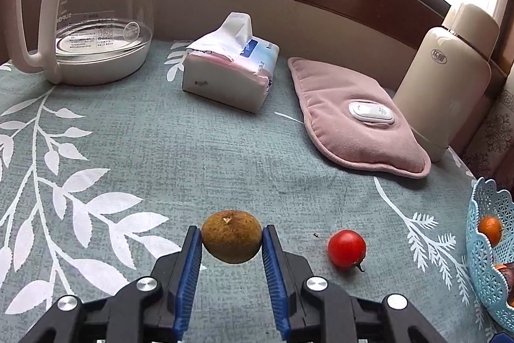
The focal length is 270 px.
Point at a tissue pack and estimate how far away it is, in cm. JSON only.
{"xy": [229, 64], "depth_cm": 26.2}
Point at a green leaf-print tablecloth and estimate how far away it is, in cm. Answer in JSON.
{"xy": [103, 147], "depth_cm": 19.8}
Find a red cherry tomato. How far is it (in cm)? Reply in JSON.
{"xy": [346, 248], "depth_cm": 16.1}
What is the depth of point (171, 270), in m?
0.089
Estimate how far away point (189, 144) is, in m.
0.220
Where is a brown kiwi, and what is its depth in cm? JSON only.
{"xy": [231, 236], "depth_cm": 11.2}
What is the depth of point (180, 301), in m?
0.074
